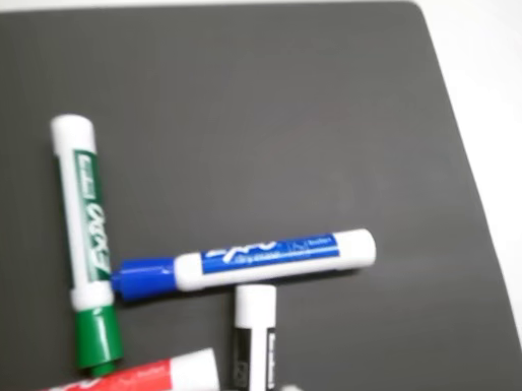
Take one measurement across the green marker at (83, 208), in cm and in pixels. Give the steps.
Actual size ≈ 11.9 cm
Edge pixels: (73, 115), (101, 375)
Size in pixels = √((101 − 73)² + (375 − 115)²) = 262 px
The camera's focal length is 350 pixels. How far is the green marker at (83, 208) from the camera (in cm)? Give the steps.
Depth = focal length × actual size / size in pixels = 350 × 11.9 / 262 = 15.9 cm
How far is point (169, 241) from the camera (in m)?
0.17
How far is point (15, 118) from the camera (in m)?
0.18
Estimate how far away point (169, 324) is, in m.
0.17
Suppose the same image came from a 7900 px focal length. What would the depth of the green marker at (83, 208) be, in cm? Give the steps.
Depth = focal length × actual size / size in pixels = 7900 × 11.9 / 262 = 358.8 cm
